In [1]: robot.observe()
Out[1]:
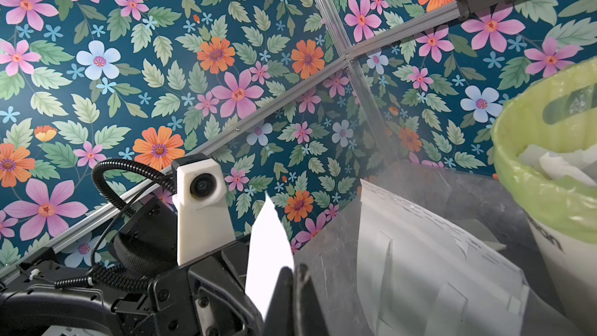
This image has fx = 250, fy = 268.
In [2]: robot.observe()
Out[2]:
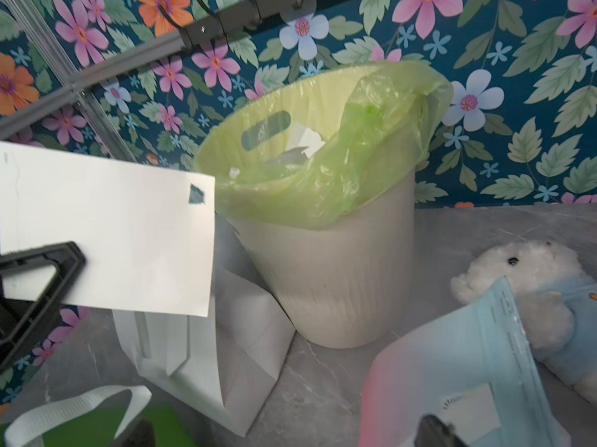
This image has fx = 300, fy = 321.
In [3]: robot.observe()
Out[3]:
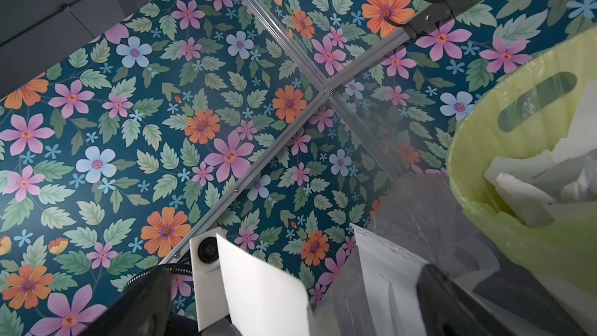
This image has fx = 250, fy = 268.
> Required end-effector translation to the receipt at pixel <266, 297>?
left 10 mm / down 24 mm / forward 8 mm
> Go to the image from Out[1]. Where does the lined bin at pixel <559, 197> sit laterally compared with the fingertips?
right 190 mm
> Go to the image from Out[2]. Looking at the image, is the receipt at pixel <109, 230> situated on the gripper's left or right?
left
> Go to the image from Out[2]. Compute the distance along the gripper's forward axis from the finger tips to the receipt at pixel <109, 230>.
108 mm
